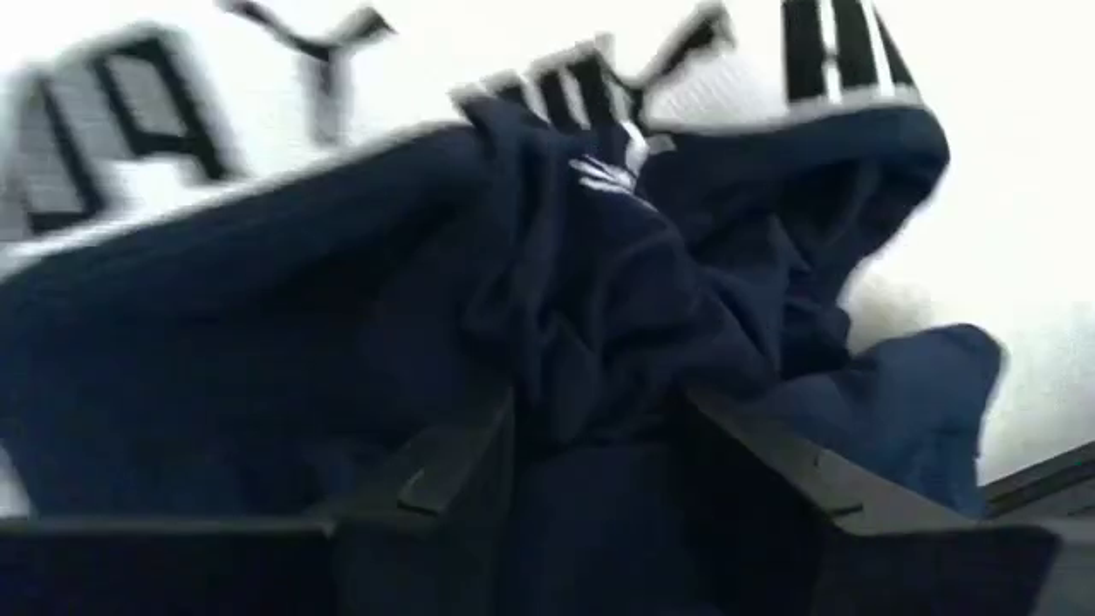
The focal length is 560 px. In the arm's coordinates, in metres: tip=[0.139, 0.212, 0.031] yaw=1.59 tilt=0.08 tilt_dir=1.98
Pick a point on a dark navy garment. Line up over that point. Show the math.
Dark navy garment: at (565, 343)
Where the gripper would land: (597, 402)
Error right in the image ≈ -0.007 m
Error up in the image ≈ 0.016 m
Image right, in the arm's axes = (cos(yaw), sin(yaw)) = (cos(1.59), sin(1.59)) = (-0.019, 1.000)
Image up, in the arm's axes = (-sin(yaw), cos(yaw)) = (-1.000, -0.019)
Move = error right × image right + error up × image up = -0.007 × (-0.019, 1.000) + 0.016 × (-1.000, -0.019) = (-0.016, -0.007) m
Goal = tip + move = (0.139, 0.212) + (-0.016, -0.007) = (0.123, 0.205) m
Distance to move = √((-0.016)² + (-0.007)²) = 0.017 m
Lined up before the move (within 0.02 m)? 0.017 < 0.02, so yes
